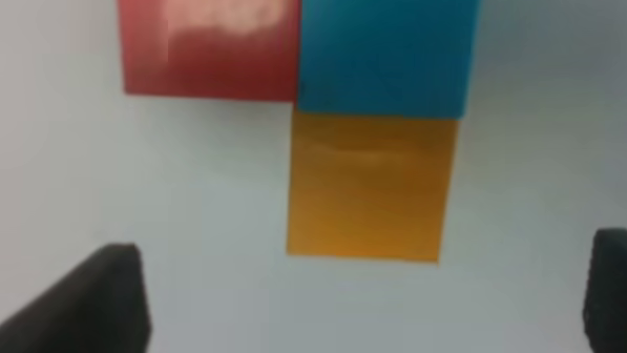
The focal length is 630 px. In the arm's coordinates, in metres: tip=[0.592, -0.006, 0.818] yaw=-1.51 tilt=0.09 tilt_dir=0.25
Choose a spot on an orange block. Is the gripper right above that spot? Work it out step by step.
Orange block: pixel (367, 183)
Where the gripper would land: (354, 186)
Error right in the image ≈ 0.002 m
Error up in the image ≈ 0.001 m
Image right, in the arm's axes = (cos(yaw), sin(yaw)) = (cos(-1.51), sin(-1.51)) = (0.061, -0.998)
Image up, in the arm's axes = (-sin(yaw), cos(yaw)) = (0.998, 0.061)
Move = error right × image right + error up × image up = 0.002 × (0.061, -0.998) + 0.001 × (0.998, 0.061) = (0.001, -0.002) m
New position = tip + move = (0.592, -0.006) + (0.001, -0.002) = (0.593, -0.008) m
Length of the move = √(0.001² + (-0.002)²) = 0.002 m
Lined up (within 0.02 m)? 0.002 < 0.02, so yes
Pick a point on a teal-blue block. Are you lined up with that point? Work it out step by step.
Teal-blue block: pixel (388, 25)
Where the gripper would land: (354, 186)
Error right in the image ≈ 0.006 m
Error up in the image ≈ 0.041 m
Image right, in the arm's axes = (cos(yaw), sin(yaw)) = (cos(-1.51), sin(-1.51)) = (0.061, -0.998)
Image up, in the arm's axes = (-sin(yaw), cos(yaw)) = (0.998, 0.061)
Move = error right × image right + error up × image up = 0.006 × (0.061, -0.998) + 0.041 × (0.998, 0.061) = (0.041, -0.003) m
New position = tip + move = (0.592, -0.006) + (0.041, -0.003) = (0.633, -0.009) m
Length of the move = √(0.041² + (-0.003)²) = 0.041 m
Lined up (within 0.02 m)? 0.041 ≥ 0.02, so no
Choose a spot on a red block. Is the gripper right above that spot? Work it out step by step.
Red block: pixel (211, 4)
Where the gripper would land: (354, 186)
Error right in the image ≈ -0.032 m
Error up in the image ≈ 0.045 m
Image right, in the arm's axes = (cos(yaw), sin(yaw)) = (cos(-1.51), sin(-1.51)) = (0.061, -0.998)
Image up, in the arm's axes = (-sin(yaw), cos(yaw)) = (0.998, 0.061)
Move = error right × image right + error up × image up = -0.032 × (0.061, -0.998) + 0.045 × (0.998, 0.061) = (0.043, 0.035) m
New position = tip + move = (0.592, -0.006) + (0.043, 0.035) = (0.635, 0.029) m
Length of the move = √(0.043² + 0.035²) = 0.055 m
Lined up (within 0.02 m)? 0.055 ≥ 0.02, so no
